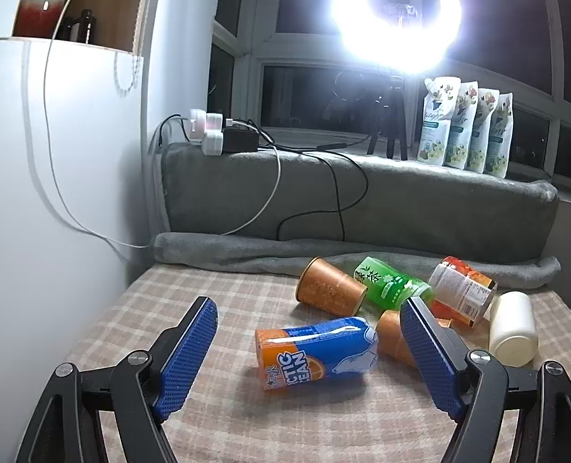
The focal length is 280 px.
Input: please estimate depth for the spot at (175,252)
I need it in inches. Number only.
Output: 19.0
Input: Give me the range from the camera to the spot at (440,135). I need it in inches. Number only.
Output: 22.1
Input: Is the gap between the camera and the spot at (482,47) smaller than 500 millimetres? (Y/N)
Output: N
